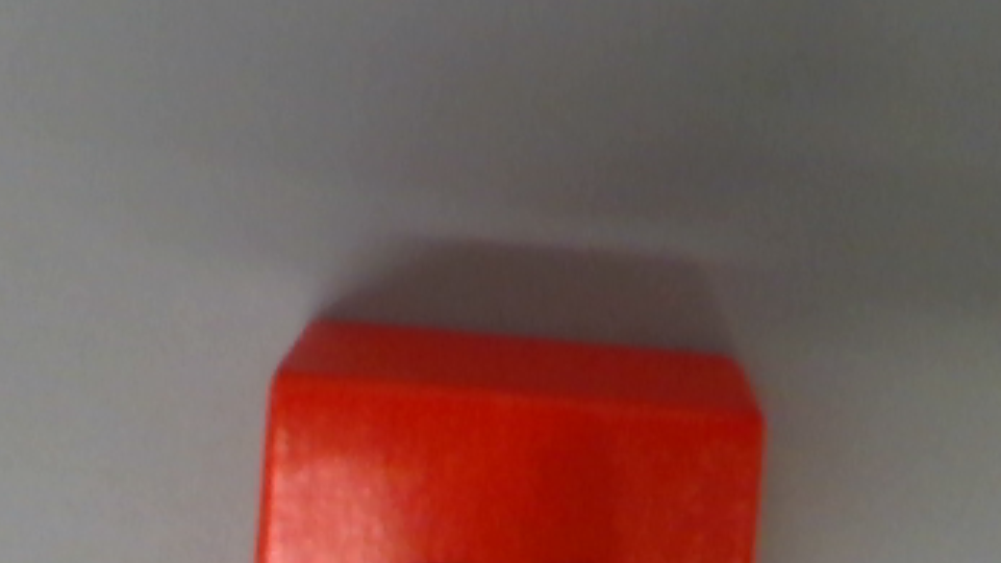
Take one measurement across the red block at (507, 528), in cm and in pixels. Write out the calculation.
Real span ~ 4.3 cm
Edges: (263, 510), (752, 548)
Apparent span = sqrt((752 - 263)**2 + (548 - 510)**2) = 490 px
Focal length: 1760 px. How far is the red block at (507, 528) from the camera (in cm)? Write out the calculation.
Distance from the camera = focal length * real span / apparent span = 1760 * 4.3 / 490 = 15.4 cm
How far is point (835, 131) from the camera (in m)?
0.174
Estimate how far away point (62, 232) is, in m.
0.177
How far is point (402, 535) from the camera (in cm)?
15.7
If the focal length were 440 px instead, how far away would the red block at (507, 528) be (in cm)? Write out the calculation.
Distance from the camera = focal length * real span / apparent span = 440 * 4.3 / 490 = 3.9 cm
